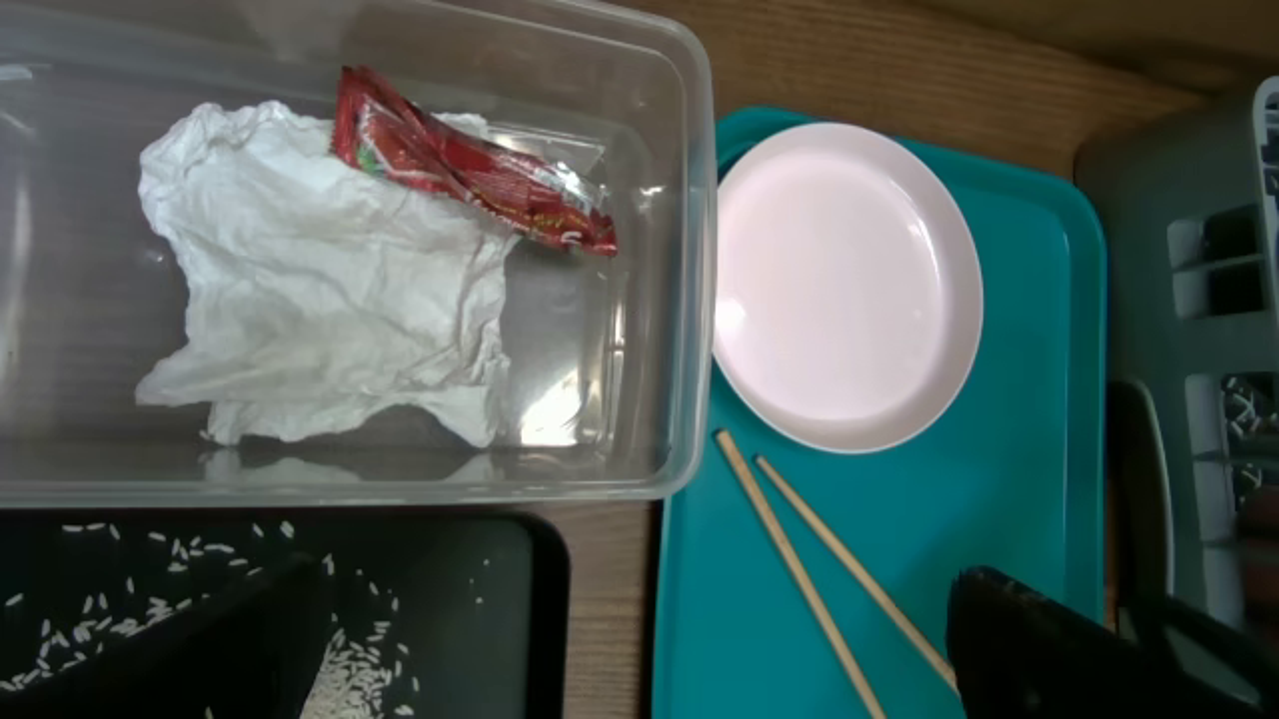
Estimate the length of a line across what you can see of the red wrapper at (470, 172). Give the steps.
True size ≈ 13.2 cm
Endpoints: (338, 106), (616, 246)
Size in the image = √((616 − 338)² + (246 − 106)²) = 311 px
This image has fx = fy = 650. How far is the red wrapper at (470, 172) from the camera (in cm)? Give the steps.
Distance = focal length × true size ÷ size in the image = 650 × 13.2 ÷ 311 = 27.6 cm
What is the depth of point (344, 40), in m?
0.278
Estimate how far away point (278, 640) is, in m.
0.082
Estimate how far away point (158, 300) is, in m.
0.281
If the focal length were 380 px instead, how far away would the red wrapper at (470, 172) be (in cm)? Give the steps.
Distance = focal length × true size ÷ size in the image = 380 × 13.2 ÷ 311 = 16.1 cm
